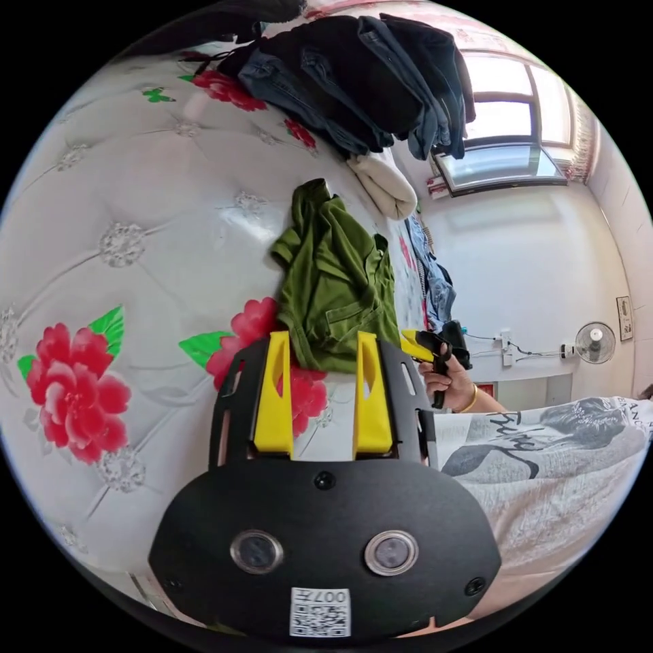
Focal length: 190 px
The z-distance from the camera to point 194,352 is 0.130 m.
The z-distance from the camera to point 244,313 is 0.171 m.
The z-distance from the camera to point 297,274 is 0.214 m.
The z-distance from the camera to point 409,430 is 0.066 m.
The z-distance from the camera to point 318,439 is 0.222 m.
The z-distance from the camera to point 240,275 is 0.170 m.
